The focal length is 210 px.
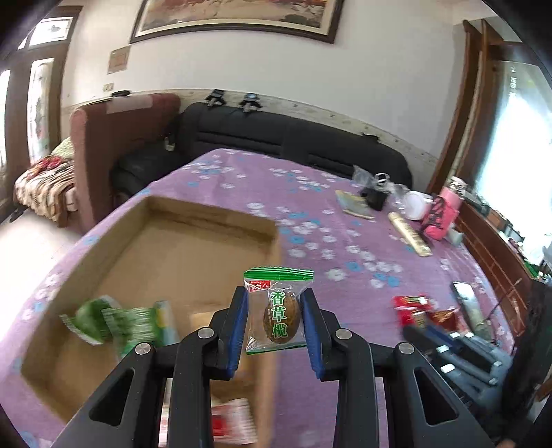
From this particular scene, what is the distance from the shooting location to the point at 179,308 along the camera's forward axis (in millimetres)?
192

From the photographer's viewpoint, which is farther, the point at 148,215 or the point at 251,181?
the point at 251,181

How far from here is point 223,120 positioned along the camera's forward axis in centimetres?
131.1

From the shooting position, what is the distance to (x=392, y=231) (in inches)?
17.37

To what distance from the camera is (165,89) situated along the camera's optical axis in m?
1.380

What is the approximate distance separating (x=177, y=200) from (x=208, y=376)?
26.9 cm

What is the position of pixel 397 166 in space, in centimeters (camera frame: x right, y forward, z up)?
(96.8, 137.7, 55.2)

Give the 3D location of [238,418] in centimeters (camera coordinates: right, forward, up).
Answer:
(-2.6, 11.4, -13.5)

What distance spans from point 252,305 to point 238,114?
153.3 cm

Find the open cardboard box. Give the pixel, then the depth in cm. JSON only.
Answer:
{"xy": [193, 241], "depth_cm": 27.6}

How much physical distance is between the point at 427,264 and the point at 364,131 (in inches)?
59.10

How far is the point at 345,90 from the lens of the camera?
1.300m

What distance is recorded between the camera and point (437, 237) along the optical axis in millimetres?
469

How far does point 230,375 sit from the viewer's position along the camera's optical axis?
0.216ft

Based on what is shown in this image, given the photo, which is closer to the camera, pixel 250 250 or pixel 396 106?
pixel 250 250

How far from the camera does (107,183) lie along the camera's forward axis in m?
1.003

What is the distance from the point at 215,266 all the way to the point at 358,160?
1.452 meters

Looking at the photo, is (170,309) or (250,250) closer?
(170,309)

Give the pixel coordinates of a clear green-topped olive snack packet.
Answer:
[277,312]
